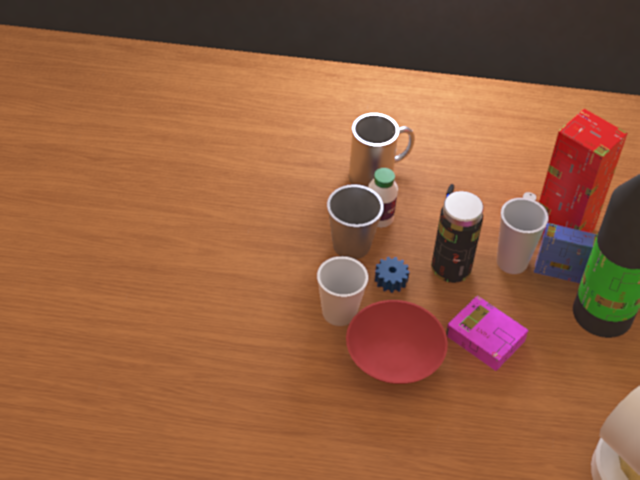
What's the distance to the cup seen at (343, 283) from the camera position?
1.59 m
What's the distance from my viewpoint to the bottle seen at (386, 194)?
1.66 m
Range to the surface at (498, 254)?
1.65 m
Estimate how far from the lens the bowl seen at (396, 341) is.
1.56 m
I'd like the distance from the camera to the surface at (398, 57).
2.05 m
